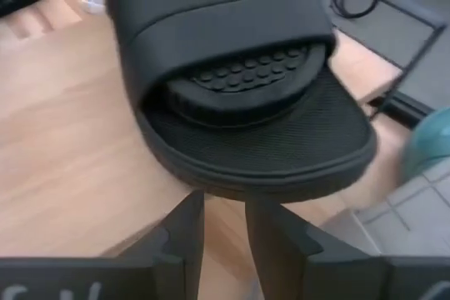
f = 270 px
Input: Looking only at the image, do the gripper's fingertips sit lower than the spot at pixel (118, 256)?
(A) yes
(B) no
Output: (B)
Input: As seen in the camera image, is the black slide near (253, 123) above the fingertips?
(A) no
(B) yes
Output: (B)
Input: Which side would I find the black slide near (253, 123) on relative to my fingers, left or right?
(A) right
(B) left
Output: (A)
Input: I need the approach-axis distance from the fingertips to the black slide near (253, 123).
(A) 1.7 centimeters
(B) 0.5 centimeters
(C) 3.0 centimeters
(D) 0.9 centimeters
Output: (C)
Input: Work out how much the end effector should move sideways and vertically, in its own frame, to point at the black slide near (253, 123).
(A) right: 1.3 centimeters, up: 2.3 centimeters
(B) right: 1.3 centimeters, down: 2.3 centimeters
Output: (A)
